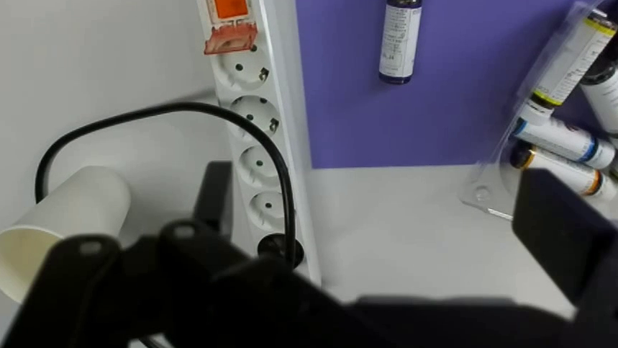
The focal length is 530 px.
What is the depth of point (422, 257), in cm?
48.3
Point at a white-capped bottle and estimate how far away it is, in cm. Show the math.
Location: (590, 36)
Edges: (528, 122), (605, 15)
Span in pixels = sqrt((605 - 528)^2 + (122 - 15)^2) = 132 px
True span ≈ 8.0 cm
Distance = focal length * true span / span in pixels = 530 * 8.0 / 132 = 32.1 cm
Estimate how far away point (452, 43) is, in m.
0.389
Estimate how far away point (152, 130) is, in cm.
45.6
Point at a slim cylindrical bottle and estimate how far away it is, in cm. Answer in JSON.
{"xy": [558, 137], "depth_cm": 38.0}
